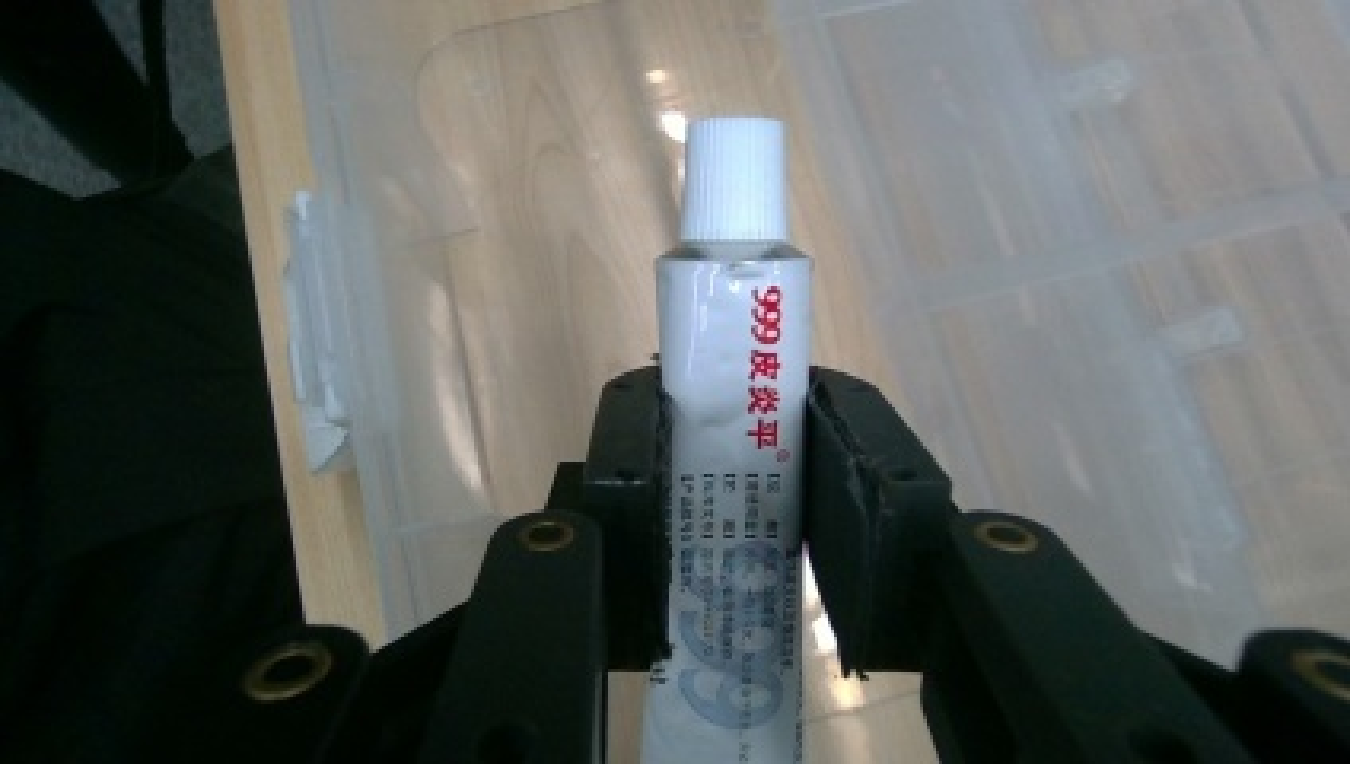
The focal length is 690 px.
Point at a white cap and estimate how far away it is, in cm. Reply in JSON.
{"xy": [733, 151], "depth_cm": 9.4}
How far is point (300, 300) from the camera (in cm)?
17.4
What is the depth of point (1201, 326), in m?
0.277
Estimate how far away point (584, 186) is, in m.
0.282
